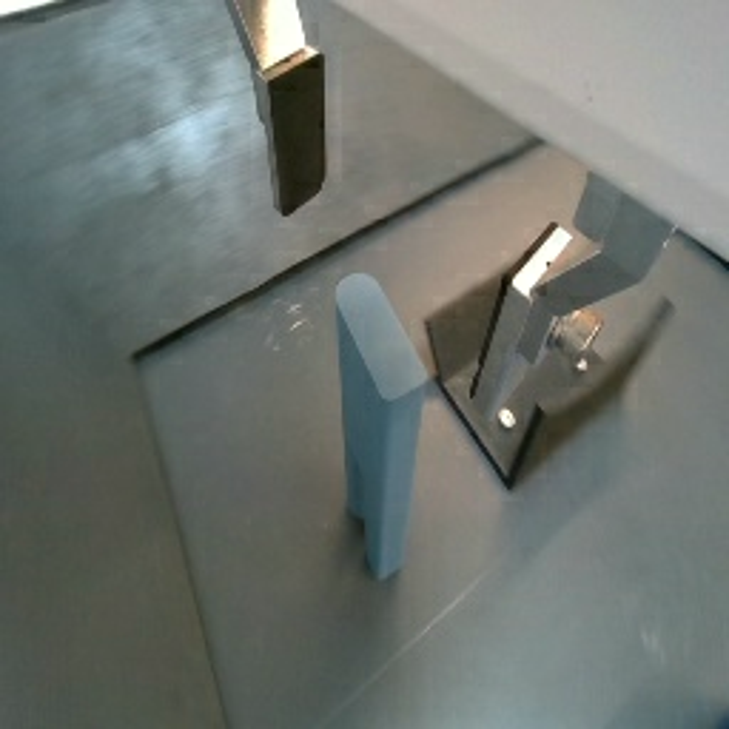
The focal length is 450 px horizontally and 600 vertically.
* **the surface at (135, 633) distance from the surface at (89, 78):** 31.0 centimetres
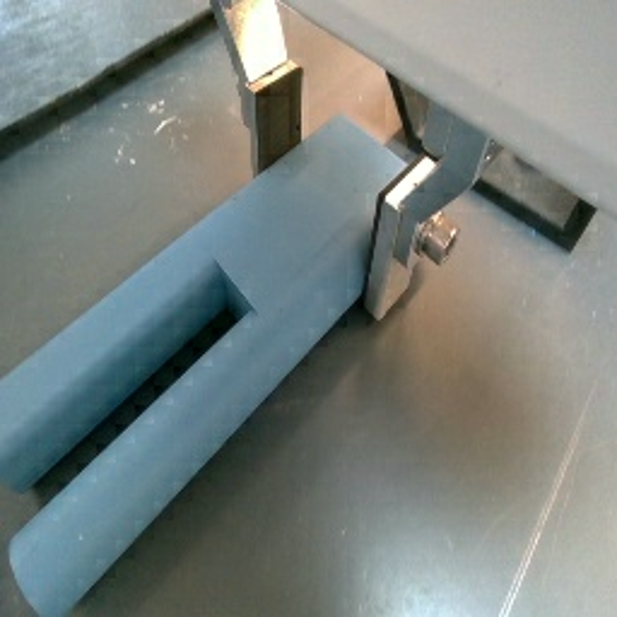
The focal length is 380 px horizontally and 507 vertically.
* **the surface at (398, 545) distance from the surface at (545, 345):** 7.7 centimetres
